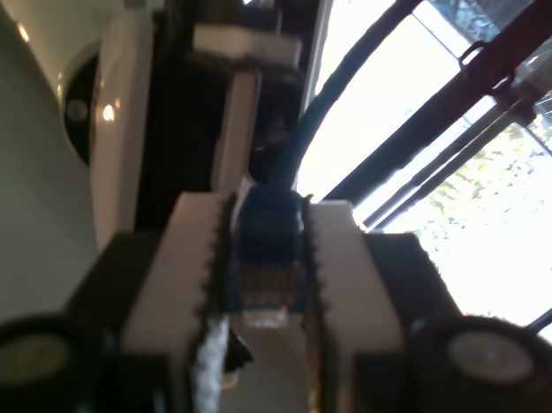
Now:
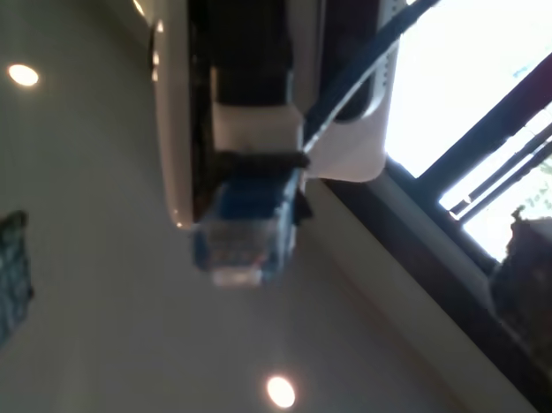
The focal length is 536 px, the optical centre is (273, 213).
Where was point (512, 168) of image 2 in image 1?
[401, 200]
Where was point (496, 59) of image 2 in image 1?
[389, 98]
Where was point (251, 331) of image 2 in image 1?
hidden
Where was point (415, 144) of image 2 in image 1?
[315, 172]
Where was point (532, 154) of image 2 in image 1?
[418, 187]
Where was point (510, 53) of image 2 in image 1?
[401, 93]
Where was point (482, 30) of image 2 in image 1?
[377, 70]
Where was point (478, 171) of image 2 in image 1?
[371, 201]
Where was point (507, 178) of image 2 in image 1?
[396, 209]
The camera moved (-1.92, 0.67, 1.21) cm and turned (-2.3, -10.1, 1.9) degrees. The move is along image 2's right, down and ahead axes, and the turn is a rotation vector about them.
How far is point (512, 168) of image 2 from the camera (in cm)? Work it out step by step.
Same point in image 1: (401, 200)
Lens distortion: small
Corrected for the turn = (401, 200) rotated by (2.3, 10.1, -1.9) degrees = (506, 171)
Disparity in x = 506 - 512 = -6 px, too small to triangulate
Depth ≈ 288.4 cm
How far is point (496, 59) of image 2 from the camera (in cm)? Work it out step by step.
Same point in image 1: (389, 98)
Lens distortion: small
Corrected for the turn = (389, 98) rotated by (2.3, 10.1, -1.9) degrees = (490, 62)
Disparity in x = 490 - 496 = -6 px, too small to triangulate
Depth ≈ 275.2 cm
